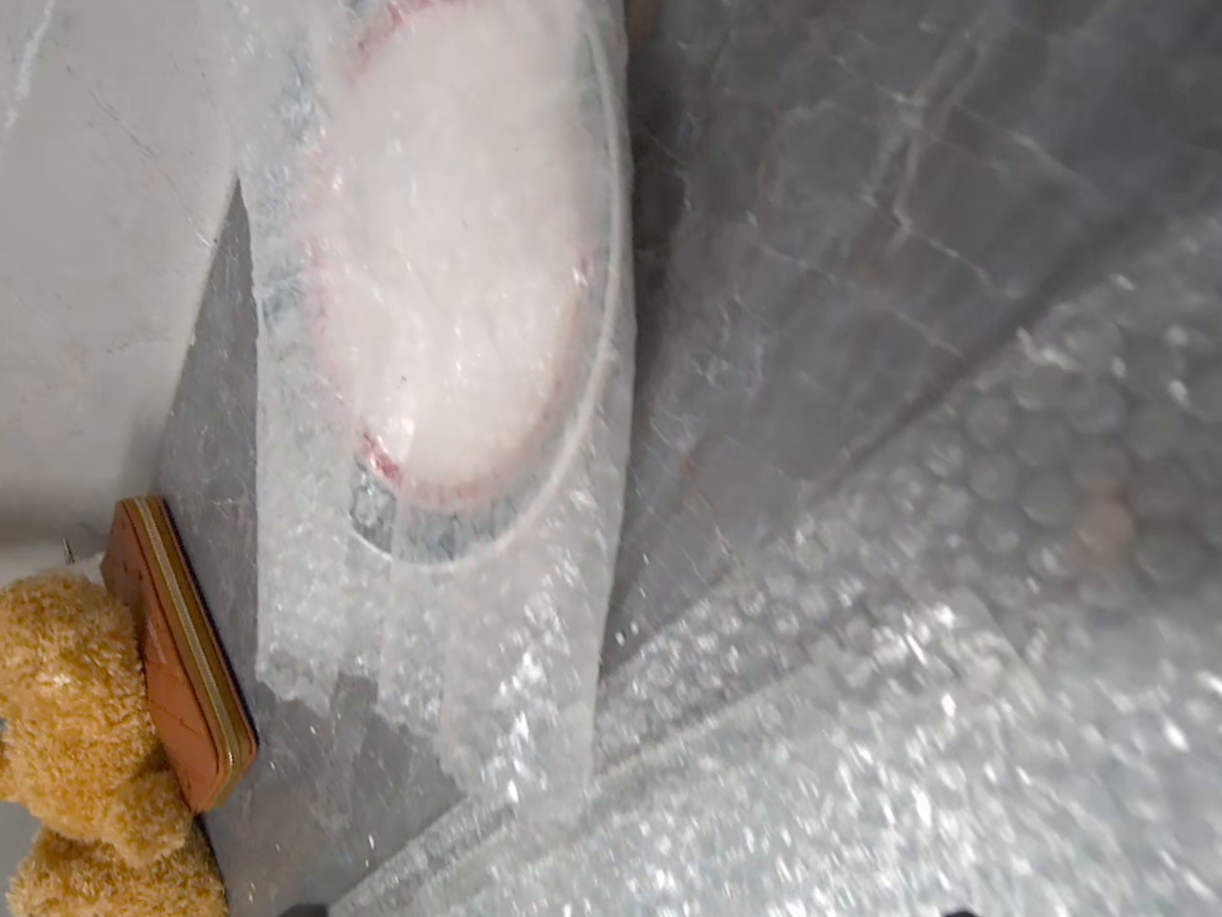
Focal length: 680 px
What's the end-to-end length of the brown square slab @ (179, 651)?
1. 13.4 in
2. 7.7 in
2

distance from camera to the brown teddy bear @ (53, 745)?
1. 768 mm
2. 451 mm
2

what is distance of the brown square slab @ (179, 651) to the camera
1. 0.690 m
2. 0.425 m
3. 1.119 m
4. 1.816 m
2

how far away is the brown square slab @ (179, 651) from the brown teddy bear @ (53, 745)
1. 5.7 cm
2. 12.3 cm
2

